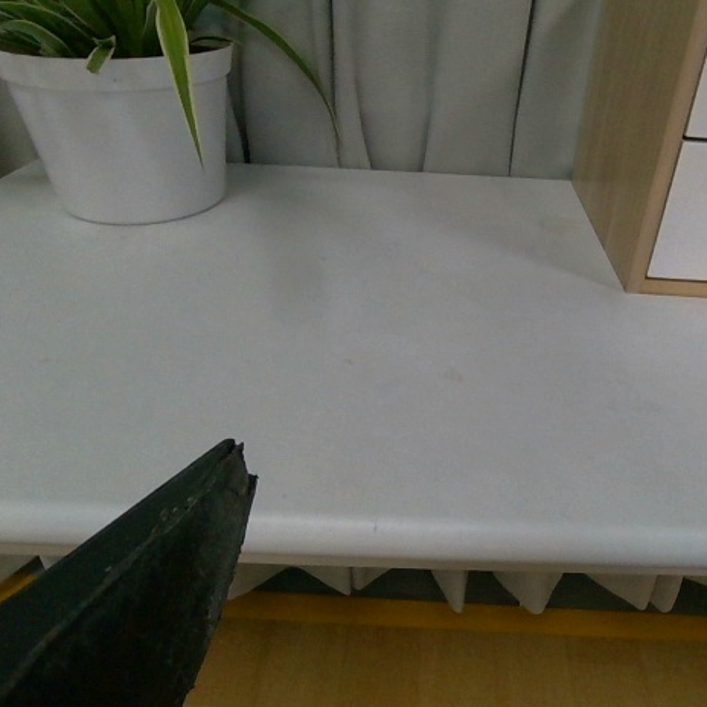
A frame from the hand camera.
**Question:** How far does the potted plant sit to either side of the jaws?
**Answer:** About 9.2 inches left, I think.

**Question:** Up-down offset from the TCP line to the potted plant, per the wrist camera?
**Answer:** It's 1.2 inches up.

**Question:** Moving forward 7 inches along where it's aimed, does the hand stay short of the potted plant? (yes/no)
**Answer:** Yes.

